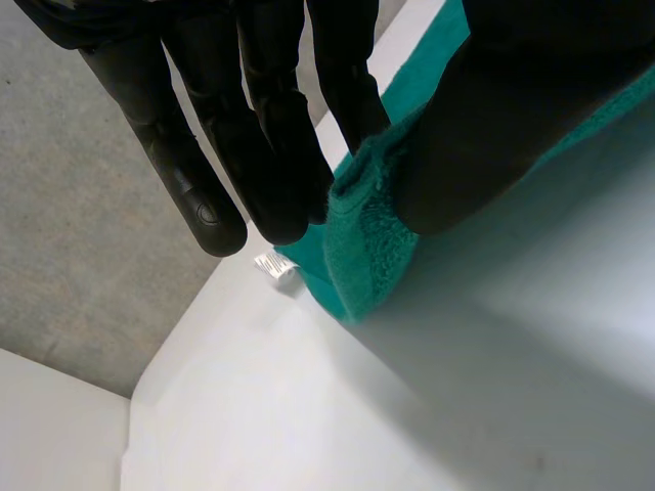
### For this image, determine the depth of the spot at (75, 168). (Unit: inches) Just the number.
22.8

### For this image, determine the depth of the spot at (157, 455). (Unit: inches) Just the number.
17.4

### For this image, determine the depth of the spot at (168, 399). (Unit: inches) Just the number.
20.1

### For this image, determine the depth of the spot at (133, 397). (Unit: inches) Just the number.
25.0

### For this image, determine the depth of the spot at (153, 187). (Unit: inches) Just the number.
24.6

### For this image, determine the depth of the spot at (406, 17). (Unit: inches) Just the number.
26.8

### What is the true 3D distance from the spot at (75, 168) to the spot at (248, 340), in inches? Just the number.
15.2

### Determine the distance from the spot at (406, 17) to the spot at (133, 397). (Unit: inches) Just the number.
30.4

